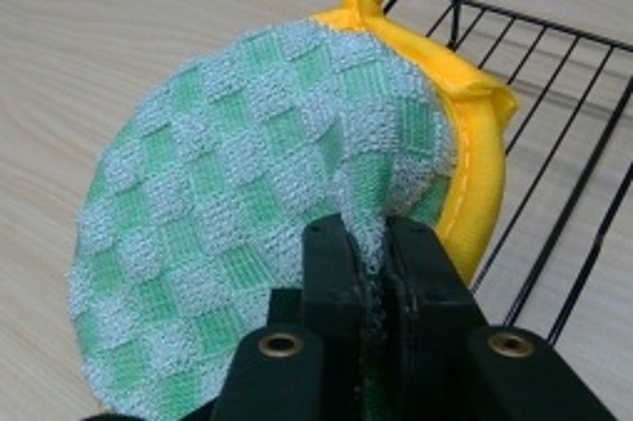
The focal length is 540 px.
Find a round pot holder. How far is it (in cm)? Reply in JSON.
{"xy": [337, 118], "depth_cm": 11.5}
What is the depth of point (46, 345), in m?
0.281
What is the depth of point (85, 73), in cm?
38.4
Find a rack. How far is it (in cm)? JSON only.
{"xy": [571, 125], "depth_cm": 29.7}
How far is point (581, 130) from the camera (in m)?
0.294
